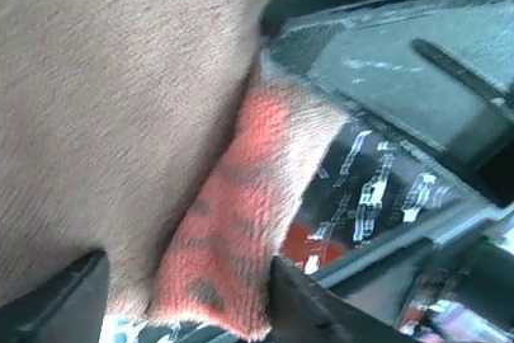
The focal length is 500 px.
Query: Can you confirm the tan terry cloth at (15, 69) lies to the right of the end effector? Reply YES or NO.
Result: NO
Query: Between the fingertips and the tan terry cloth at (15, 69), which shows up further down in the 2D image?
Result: the fingertips
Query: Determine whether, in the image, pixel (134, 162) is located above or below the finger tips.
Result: above
